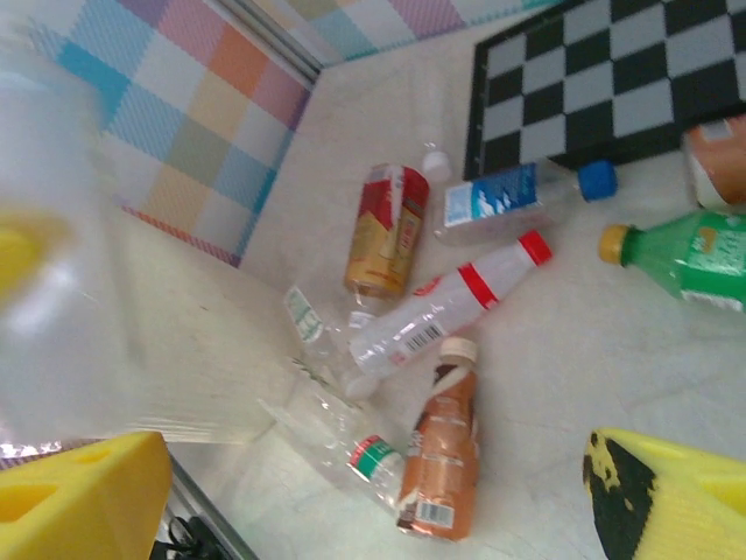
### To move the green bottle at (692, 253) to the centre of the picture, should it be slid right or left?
left

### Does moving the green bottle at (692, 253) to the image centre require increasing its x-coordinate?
no

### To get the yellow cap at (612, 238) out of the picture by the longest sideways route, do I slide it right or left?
left

